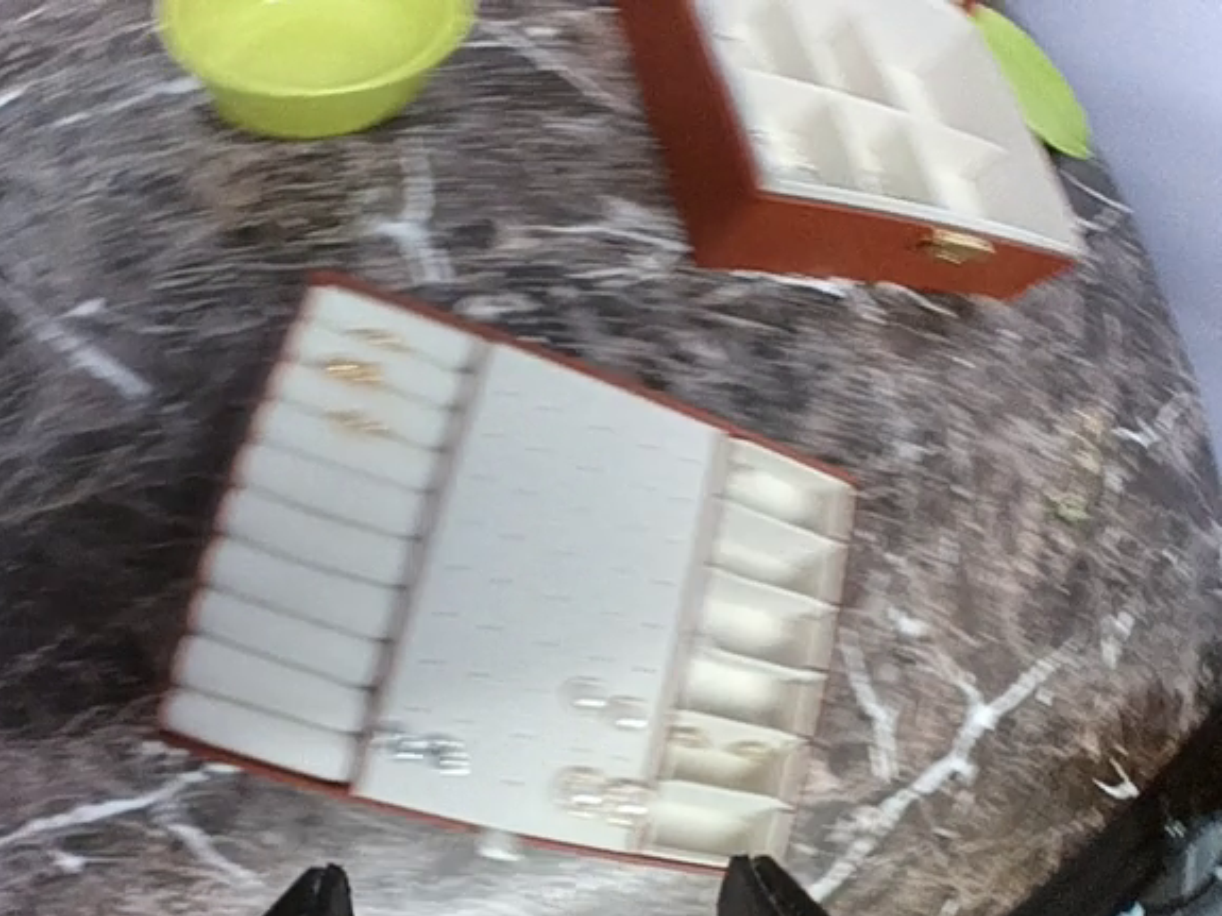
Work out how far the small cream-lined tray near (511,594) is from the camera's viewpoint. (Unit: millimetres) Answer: 219 mm
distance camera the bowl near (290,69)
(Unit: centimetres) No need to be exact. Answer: 25 cm
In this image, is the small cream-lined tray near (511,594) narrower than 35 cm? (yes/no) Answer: Yes
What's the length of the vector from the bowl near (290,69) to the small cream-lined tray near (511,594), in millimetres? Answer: 226 mm
